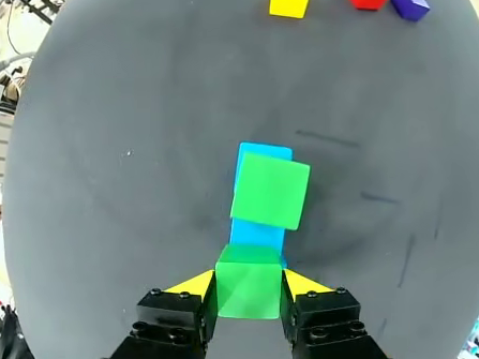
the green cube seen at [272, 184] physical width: 1.1 inches
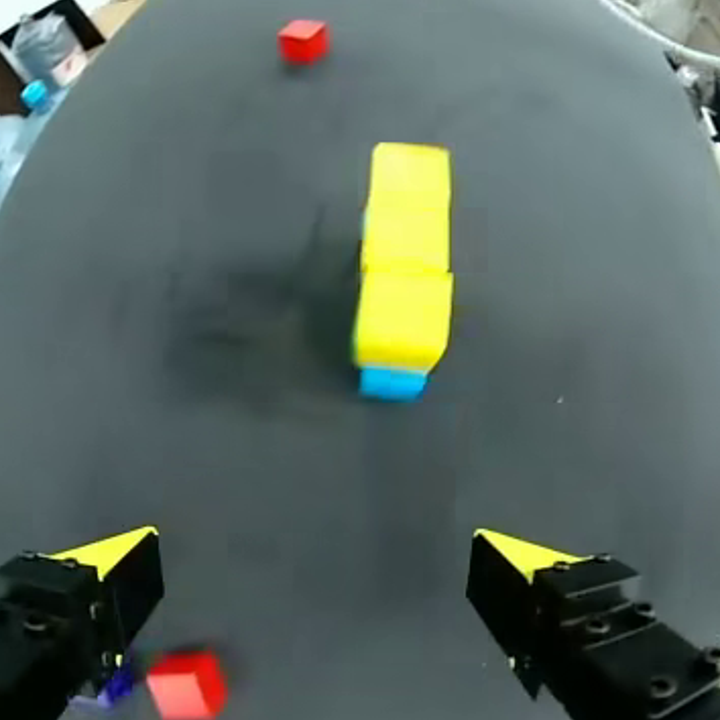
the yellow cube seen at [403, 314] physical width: 1.3 inches
